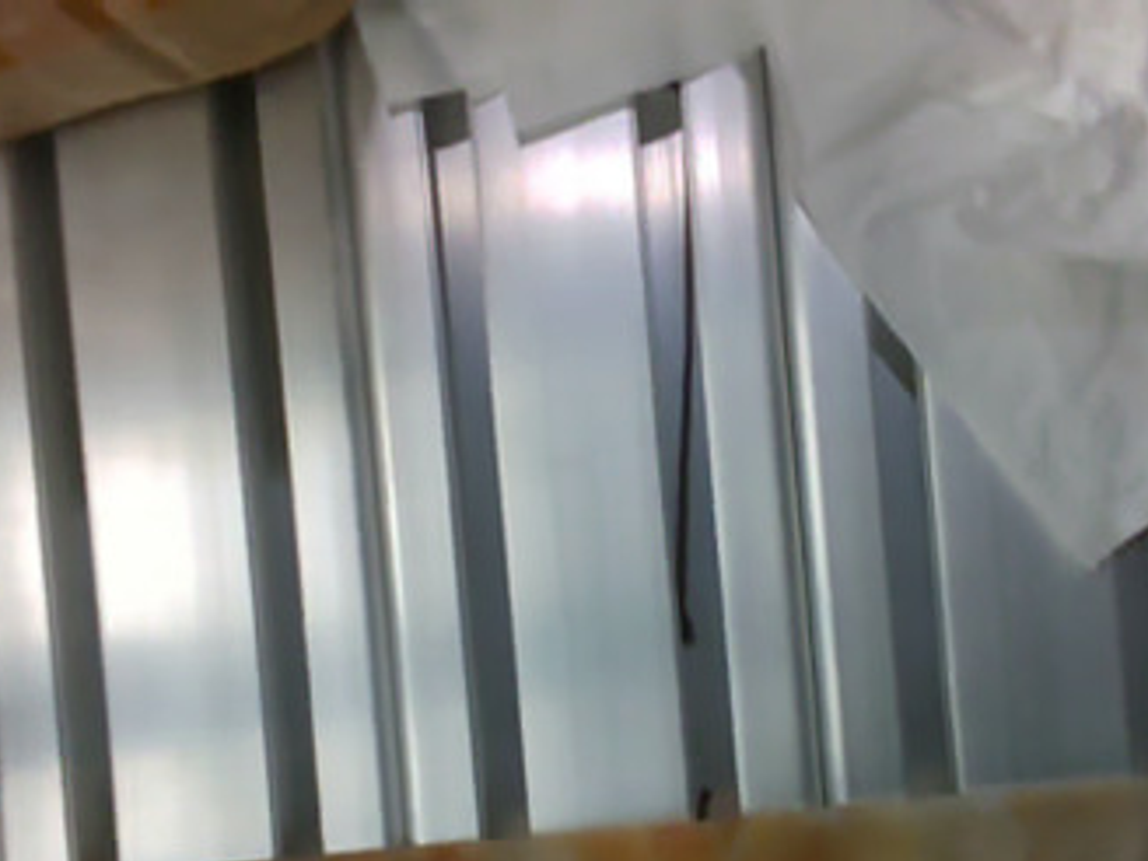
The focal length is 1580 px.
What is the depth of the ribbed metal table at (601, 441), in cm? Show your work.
Real span ≈ 12.8 cm
Endpoints: (571, 133), (638, 819)
Apparent span = √((638 − 571)² + (819 − 133)²) = 689 px
Distance = focal length × real span / apparent span = 1580 × 12.8 / 689 = 29.4 cm
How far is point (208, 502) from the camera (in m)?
0.302
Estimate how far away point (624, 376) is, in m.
0.294
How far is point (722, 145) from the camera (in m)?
0.292
